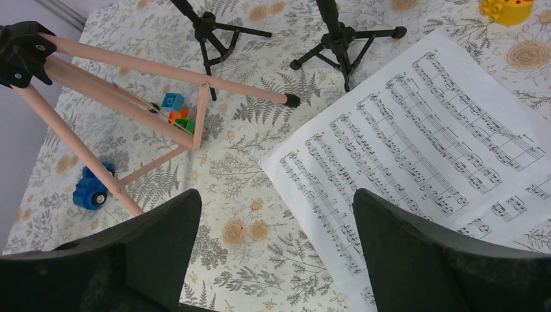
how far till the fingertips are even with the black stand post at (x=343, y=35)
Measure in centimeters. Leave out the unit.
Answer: 24.9
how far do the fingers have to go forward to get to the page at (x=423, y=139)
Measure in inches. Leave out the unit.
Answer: 6.4
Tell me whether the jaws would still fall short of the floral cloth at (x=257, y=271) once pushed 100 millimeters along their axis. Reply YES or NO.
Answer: NO
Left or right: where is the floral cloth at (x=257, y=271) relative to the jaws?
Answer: left
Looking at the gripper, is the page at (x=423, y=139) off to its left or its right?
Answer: right
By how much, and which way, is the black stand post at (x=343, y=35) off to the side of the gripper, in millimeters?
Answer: right: 79
